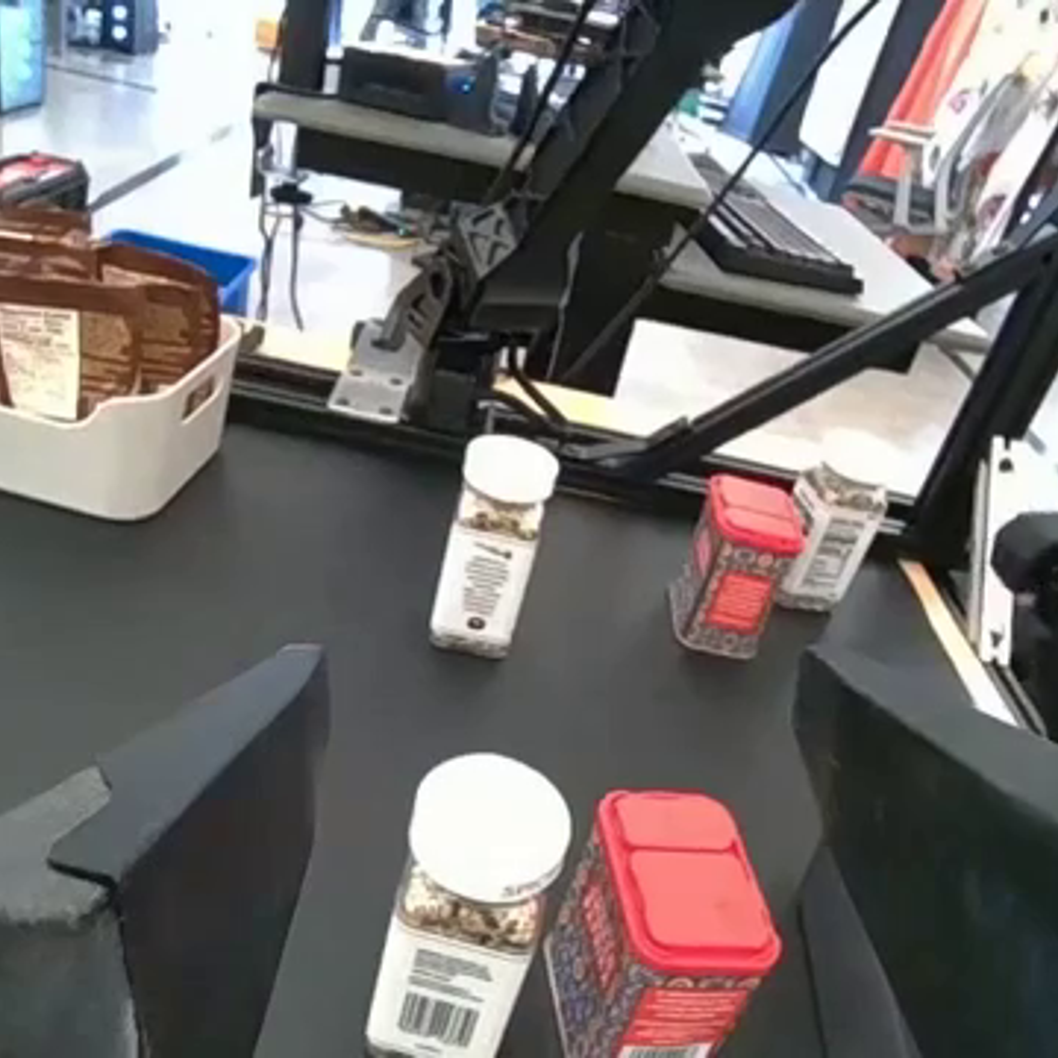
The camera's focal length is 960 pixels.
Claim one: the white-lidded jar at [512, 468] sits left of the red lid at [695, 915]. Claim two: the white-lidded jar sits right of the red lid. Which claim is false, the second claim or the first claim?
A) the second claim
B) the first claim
A)
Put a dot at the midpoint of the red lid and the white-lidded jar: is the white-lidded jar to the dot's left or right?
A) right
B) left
B)
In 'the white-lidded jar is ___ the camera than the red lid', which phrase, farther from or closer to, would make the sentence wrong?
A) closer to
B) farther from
A)
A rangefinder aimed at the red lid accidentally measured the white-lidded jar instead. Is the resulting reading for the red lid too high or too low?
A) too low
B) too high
B)
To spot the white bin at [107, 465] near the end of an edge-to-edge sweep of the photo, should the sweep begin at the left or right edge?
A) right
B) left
A)
